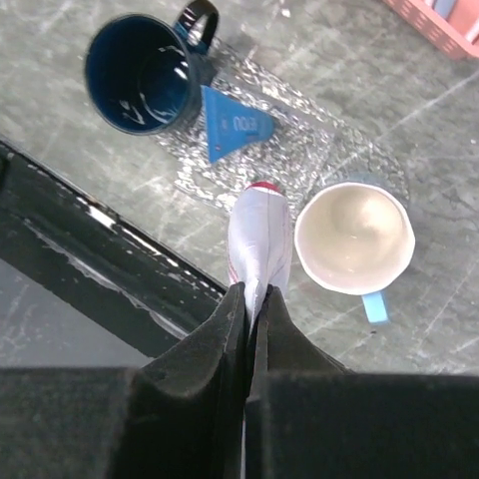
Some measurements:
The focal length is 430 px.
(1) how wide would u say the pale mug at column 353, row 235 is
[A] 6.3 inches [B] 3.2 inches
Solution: [B]
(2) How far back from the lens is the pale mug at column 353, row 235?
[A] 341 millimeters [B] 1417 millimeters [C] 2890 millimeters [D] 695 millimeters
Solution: [A]
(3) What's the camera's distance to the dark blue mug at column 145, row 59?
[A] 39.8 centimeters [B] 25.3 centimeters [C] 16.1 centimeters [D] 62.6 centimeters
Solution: [A]
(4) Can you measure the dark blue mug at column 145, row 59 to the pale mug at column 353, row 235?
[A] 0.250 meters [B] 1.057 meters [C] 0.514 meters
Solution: [A]
